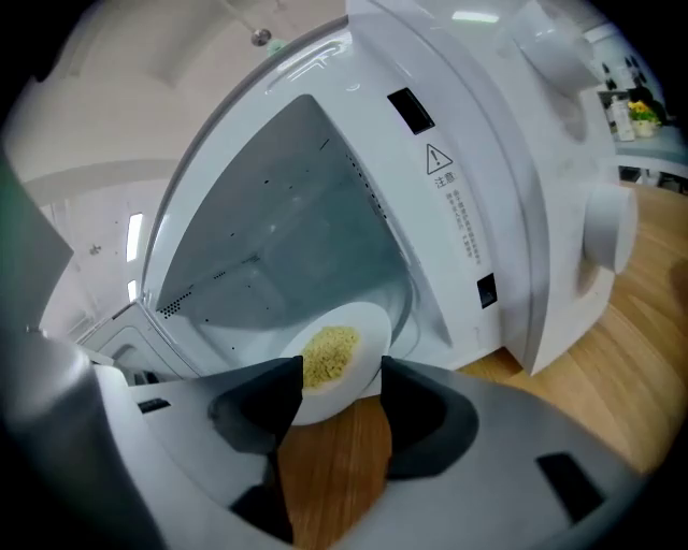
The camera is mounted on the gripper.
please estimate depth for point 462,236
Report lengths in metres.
About 0.066 m.

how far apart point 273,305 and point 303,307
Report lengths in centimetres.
About 7.2 cm.

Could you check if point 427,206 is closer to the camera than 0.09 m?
Yep.

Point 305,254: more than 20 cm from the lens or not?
Yep.

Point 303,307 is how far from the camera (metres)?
About 0.383 m.

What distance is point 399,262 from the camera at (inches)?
About 11.1 in.

